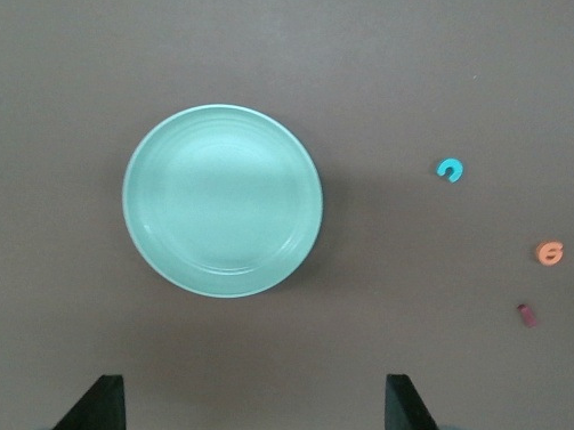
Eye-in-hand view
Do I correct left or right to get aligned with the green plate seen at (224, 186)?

left

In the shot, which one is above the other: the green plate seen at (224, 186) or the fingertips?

the green plate seen at (224, 186)

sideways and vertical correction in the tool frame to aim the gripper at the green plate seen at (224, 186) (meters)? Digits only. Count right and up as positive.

-0.052, 0.068

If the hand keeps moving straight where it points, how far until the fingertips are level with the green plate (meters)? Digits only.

0.299

